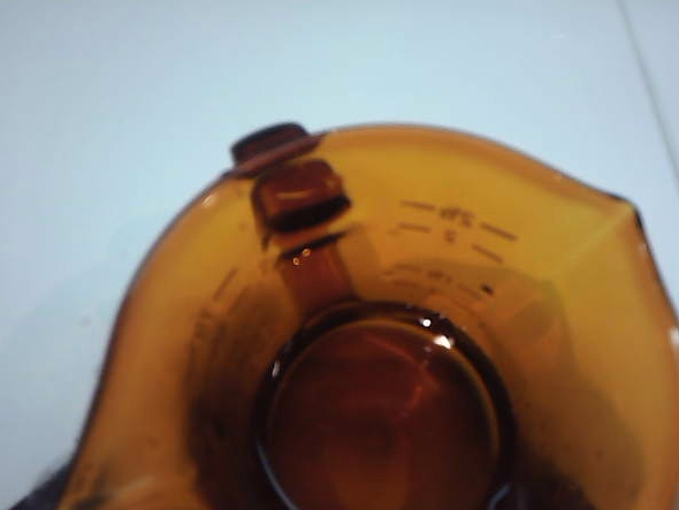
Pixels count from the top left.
Query: What distance separates the spot at 417,88 from the camera (cm)?
Result: About 15.2 centimetres.
Query: What distance separates the spot at 99,170 from the camera (cm)?
Result: About 14.1 centimetres.
Query: What distance separates the spot at 216,77 from the camera (cm)?
Result: About 15.6 centimetres.
Query: What distance separates the spot at 177,10 from the camera (cm)?
Result: About 16.9 centimetres.
Query: What distance separates the spot at 307,116 from the camera (cm)?
Result: About 14.8 centimetres.
Query: What distance separates the spot at 29,282 from the camera (cm)?
Result: About 12.7 centimetres.
Query: How far is the spot at 307,116 away from the spot at 646,179 (cm)?
Result: About 9.2 centimetres.
